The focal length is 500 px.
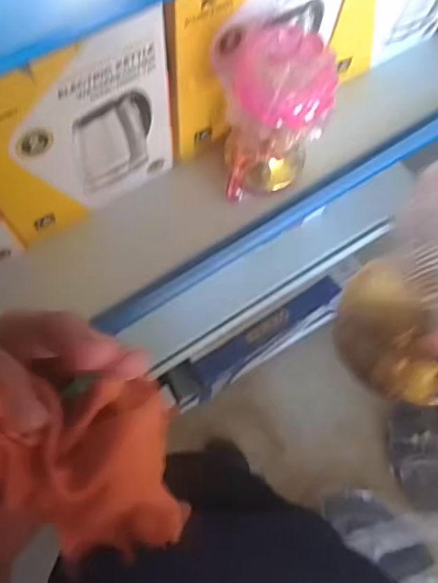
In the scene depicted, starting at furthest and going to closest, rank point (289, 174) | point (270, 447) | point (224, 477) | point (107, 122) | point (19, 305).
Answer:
point (270, 447) > point (19, 305) > point (289, 174) > point (224, 477) > point (107, 122)

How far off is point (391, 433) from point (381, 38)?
114.6 cm

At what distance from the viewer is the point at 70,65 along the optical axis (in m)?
0.37

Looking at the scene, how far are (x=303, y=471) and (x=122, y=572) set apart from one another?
1.09m

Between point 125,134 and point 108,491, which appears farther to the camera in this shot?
point 125,134

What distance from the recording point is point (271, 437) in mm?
1499

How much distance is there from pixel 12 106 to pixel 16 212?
0.14 m

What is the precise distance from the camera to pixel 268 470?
148.6 centimetres

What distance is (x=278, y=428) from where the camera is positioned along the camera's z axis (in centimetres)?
149.6

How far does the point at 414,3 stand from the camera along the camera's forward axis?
56.9 centimetres

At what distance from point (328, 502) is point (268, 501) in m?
1.00

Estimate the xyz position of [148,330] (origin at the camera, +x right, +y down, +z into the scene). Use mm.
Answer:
(-135, 73, 964)

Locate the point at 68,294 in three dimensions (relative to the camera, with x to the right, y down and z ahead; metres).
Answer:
(-0.249, 0.004, 0.815)

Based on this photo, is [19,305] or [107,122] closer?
[107,122]

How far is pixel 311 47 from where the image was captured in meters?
0.44

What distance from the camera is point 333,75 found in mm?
438

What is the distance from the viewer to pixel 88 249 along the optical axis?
0.83 metres

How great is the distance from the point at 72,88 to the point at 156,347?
2.147 ft

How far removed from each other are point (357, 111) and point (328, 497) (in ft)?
3.33

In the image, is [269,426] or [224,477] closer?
[224,477]

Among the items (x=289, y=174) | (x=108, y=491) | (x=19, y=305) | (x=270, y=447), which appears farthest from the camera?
(x=270, y=447)

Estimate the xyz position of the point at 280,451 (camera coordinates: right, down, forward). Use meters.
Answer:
(0.169, 0.445, 1.489)

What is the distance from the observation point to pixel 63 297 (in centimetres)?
80.8
